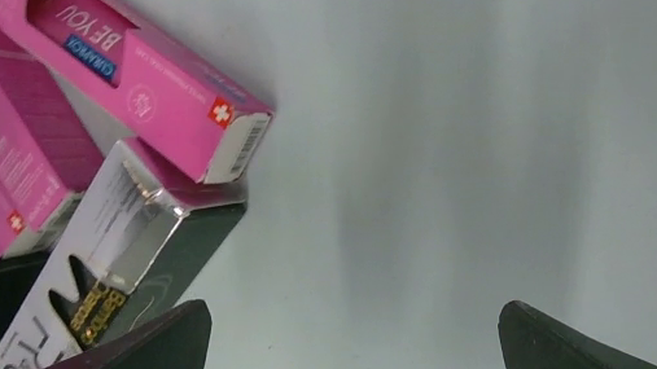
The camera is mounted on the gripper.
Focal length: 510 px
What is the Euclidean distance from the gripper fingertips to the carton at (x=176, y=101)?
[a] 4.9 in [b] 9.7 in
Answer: a
